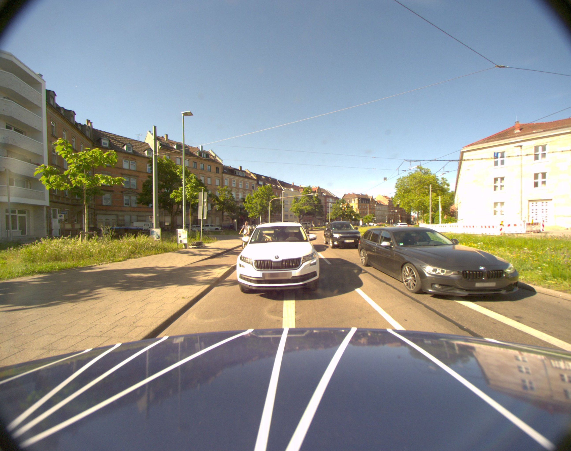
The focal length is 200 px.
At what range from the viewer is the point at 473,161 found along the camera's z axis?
2991cm

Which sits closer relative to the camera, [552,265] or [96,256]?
[552,265]

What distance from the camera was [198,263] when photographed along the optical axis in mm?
8835

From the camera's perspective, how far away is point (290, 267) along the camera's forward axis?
394cm

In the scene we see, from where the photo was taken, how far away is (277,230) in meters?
5.69

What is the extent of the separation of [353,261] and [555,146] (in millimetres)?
36688

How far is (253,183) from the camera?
65589 millimetres

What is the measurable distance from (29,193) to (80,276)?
26426 millimetres

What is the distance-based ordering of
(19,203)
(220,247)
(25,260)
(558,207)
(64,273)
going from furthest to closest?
(558,207)
(19,203)
(220,247)
(25,260)
(64,273)

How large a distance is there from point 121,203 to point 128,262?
39.6 metres

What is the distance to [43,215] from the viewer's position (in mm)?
23470

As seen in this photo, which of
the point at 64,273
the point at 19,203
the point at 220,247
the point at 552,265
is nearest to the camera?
the point at 552,265

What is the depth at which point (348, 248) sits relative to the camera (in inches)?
521

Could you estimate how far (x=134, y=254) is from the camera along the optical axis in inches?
367

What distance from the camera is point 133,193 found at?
130 feet

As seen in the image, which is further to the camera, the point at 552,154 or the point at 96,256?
the point at 552,154

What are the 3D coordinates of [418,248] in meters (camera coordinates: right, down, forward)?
(3.92, 0.61, 5.95)

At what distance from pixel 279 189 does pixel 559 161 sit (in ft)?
206

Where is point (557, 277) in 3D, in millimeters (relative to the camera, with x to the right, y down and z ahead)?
(6118, 1121, 4525)

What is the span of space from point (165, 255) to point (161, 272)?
3.99 metres

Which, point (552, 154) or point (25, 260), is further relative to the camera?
point (552, 154)

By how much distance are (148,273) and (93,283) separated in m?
1.41

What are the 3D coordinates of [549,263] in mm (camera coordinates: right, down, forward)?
(7346, 983, 5608)
